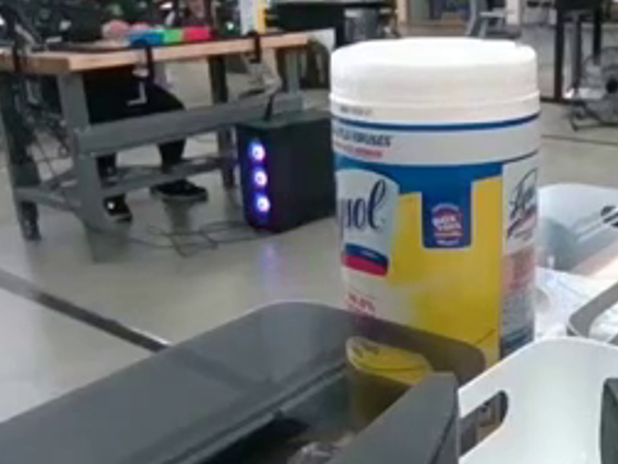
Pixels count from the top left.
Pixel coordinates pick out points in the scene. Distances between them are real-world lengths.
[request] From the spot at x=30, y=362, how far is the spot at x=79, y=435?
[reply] ~231.5 cm
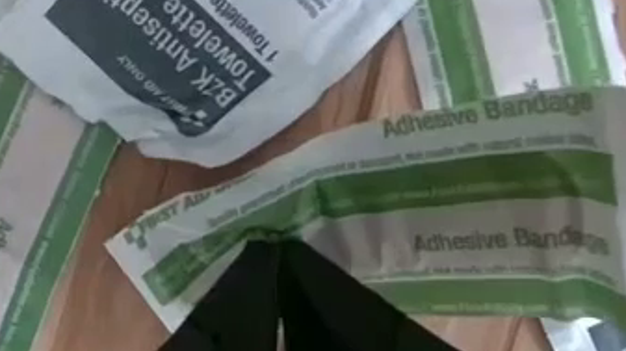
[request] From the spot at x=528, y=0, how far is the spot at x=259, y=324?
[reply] ~6.0 cm
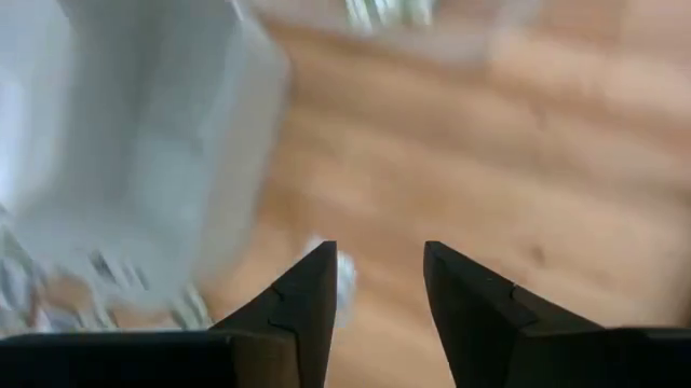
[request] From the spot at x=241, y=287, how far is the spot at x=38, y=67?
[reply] ~20.2 cm
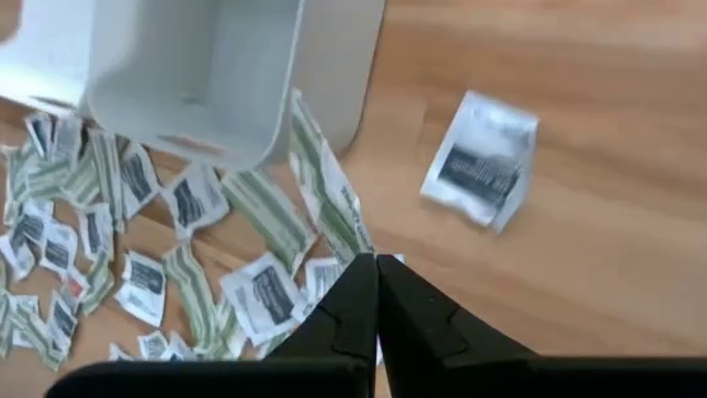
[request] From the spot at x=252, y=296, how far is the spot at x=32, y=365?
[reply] ~33.9 cm
